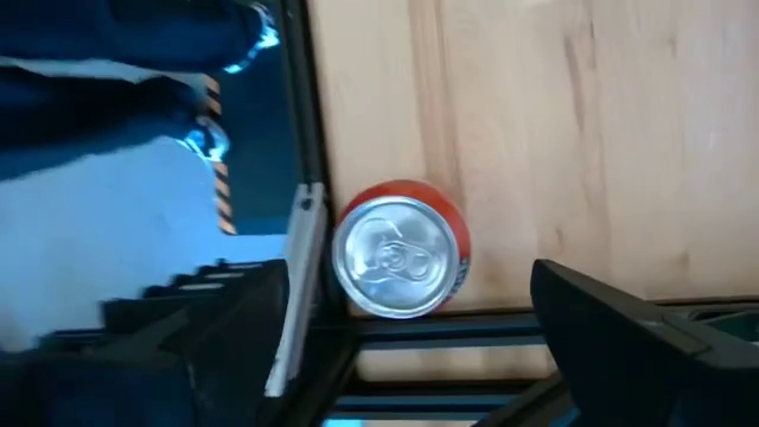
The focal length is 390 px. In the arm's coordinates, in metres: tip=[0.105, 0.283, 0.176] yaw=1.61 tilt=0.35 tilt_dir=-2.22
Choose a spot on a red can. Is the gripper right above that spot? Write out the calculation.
Red can: pixel (401, 243)
Where the gripper would land: (440, 239)
Error right in the picture ≈ -0.017 m
Error up in the picture ≈ -0.002 m
Picture right, in the arm's axes = (cos(yaw), sin(yaw)) = (cos(1.61), sin(1.61)) = (-0.039, 0.999)
Picture up, in the arm's axes = (-sin(yaw), cos(yaw)) = (-0.999, -0.039)
Move = error right × picture right + error up × picture up = -0.017 × (-0.039, 0.999) + (-0.002) × (-0.999, -0.039) = (0.003, -0.017) m
Target = tip + move = (0.105, 0.283) + (0.003, -0.017) = (0.108, 0.266) m
Length of the move = √(0.003² + (-0.017)²) = 0.017 m
Lined up (within 0.02 m)? 0.017 < 0.02, so yes
